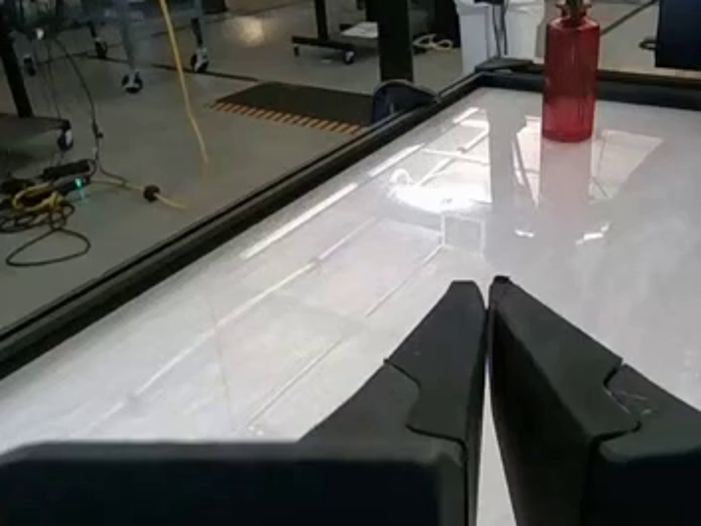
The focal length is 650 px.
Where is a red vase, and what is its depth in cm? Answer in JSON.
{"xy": [572, 34], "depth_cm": 59.8}
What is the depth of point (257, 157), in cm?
285.9
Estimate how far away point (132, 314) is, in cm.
40.2
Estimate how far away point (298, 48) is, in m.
4.606
